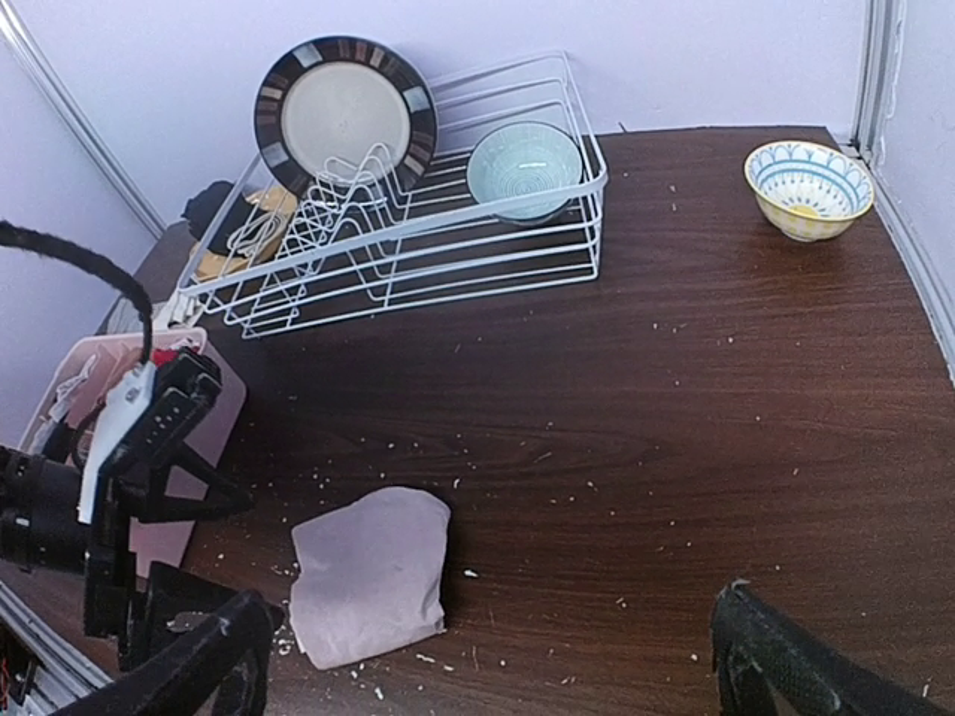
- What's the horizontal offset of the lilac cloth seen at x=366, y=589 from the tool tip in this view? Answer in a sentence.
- Measured sideways from the fingers, the position of the lilac cloth seen at x=366, y=589 is 0.076m left.
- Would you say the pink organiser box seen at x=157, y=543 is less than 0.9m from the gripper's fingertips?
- yes
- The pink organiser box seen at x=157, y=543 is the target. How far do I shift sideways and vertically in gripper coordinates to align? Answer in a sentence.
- To center the pink organiser box seen at x=157, y=543 on the tool axis, the gripper moves 0.276m left and 0.195m down.
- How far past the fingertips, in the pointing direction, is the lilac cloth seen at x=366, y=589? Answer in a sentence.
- The fingertips would draw even with the lilac cloth seen at x=366, y=589 after a forward move of 0.147m.
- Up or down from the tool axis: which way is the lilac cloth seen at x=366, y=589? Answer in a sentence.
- To aim directly at the lilac cloth seen at x=366, y=589, the end effector must shift, in its own frame, down.
